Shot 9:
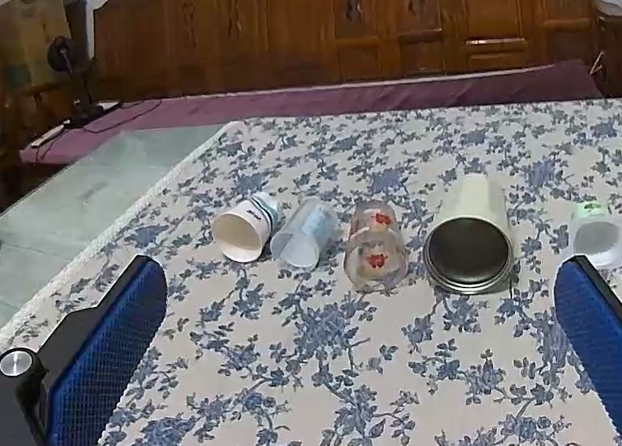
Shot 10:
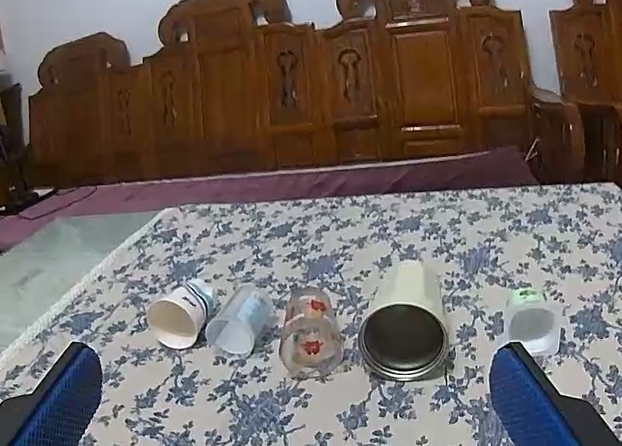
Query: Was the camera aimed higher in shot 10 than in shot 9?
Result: yes
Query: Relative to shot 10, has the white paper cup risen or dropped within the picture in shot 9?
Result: risen
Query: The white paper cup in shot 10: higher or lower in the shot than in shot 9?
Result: lower
